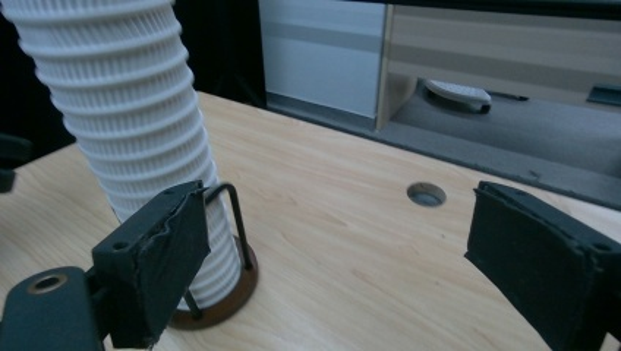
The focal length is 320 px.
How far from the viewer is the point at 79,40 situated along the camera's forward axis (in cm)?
15.5

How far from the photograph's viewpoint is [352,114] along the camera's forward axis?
1725 mm

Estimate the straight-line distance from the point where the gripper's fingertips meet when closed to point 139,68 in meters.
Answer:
0.134

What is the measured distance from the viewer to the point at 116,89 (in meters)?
0.170

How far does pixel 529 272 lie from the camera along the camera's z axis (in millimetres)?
74

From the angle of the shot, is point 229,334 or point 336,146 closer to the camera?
point 229,334

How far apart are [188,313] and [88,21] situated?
0.760ft

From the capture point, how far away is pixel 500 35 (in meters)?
1.216

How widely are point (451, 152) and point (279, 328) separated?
1467 millimetres

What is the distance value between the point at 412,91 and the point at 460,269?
1885 millimetres

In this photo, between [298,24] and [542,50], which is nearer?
[542,50]

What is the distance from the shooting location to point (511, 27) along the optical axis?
118.1cm

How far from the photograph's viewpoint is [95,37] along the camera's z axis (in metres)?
0.156

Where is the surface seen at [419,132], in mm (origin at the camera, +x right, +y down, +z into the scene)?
(589, -235, 1690)

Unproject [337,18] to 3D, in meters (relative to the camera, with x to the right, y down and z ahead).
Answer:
(0.134, -0.743, 1.485)

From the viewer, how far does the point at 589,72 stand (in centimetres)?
112.7

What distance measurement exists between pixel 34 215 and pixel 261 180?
0.951 ft

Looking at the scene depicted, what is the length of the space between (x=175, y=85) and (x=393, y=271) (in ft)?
0.843

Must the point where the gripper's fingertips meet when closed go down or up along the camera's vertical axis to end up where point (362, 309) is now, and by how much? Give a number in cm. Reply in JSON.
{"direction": "down", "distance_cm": 11.3}

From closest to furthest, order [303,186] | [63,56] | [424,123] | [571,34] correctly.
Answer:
[63,56], [303,186], [571,34], [424,123]

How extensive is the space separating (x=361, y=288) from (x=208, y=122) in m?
0.421

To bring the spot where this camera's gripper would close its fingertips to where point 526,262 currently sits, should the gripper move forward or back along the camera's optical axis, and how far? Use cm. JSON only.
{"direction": "back", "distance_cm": 3.8}

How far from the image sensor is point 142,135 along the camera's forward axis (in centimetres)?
18.3

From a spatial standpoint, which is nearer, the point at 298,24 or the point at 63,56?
the point at 63,56

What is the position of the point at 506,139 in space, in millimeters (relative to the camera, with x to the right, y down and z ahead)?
(1003, -187, 1608)

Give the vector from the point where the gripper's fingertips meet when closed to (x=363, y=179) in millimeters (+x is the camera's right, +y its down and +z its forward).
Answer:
(66, -4, 324)

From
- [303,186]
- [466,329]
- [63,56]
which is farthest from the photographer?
[303,186]
